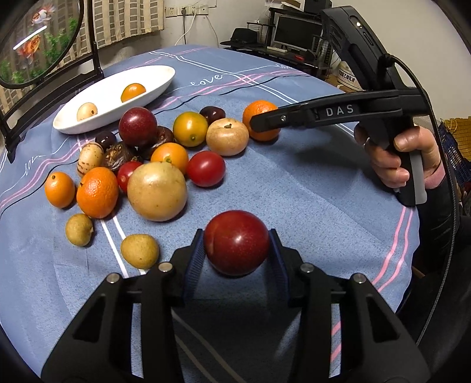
1. How wide does the hand have to open to take the red plum near (237, 242)? Give it in m. Format: JSON
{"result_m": 0.039}
2. How far from the camera would you say the white dish near (88, 124) is? Give it in m. Format: JSON
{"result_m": 0.173}
